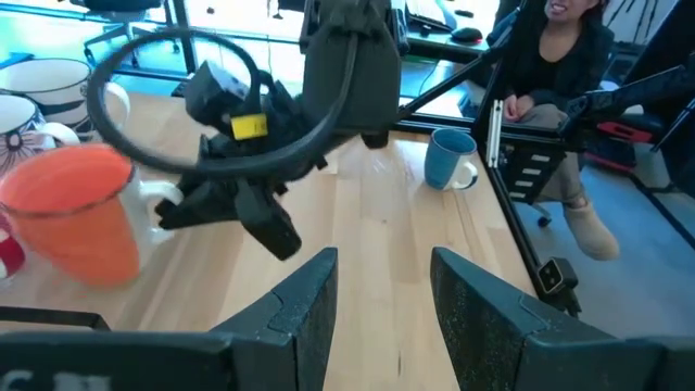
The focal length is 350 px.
how far do I still have to push forward to be even with the white handle @ (54, 129)
Tell me briefly. Answer: Roughly 23 centimetres ahead of the tips.
Is the gripper going to be short of the orange-red mug @ (76, 194) even after moving 20 centimetres in the direction it points? Yes or no? Answer: no
I need to line up with the white handle @ (54, 129). How far sideways? Tell me briefly. Answer: About 29 centimetres to the left, I think.
Tell me if the orange-red mug @ (76, 194) is further right than the fingers. Yes or no? Answer: no
